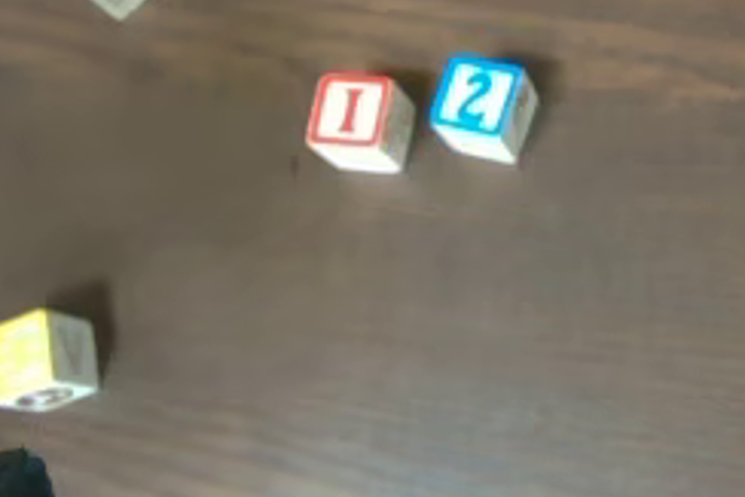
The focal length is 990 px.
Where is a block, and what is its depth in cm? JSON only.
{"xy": [35, 352], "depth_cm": 38.1}
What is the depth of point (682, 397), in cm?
35.1
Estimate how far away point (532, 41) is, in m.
0.41
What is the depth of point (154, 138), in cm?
43.7
